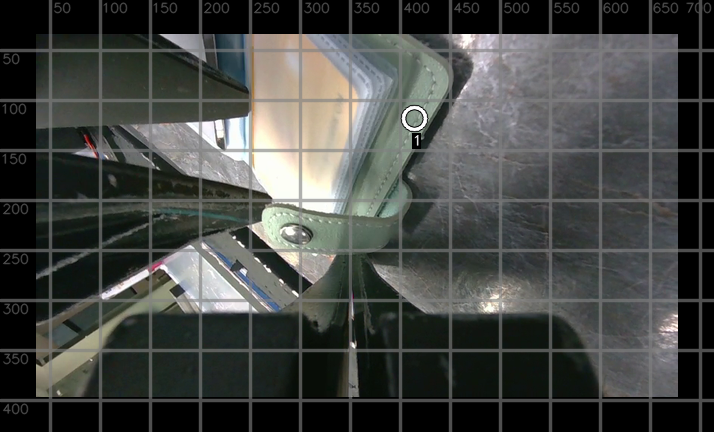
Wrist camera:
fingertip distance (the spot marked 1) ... 0.08 m
